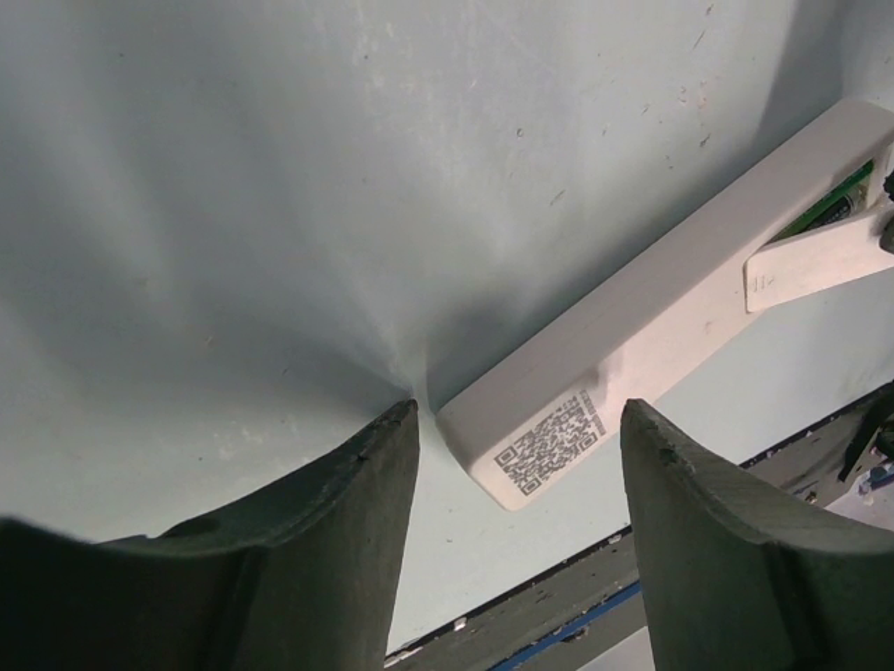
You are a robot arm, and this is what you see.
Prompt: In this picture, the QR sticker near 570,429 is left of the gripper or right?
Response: right

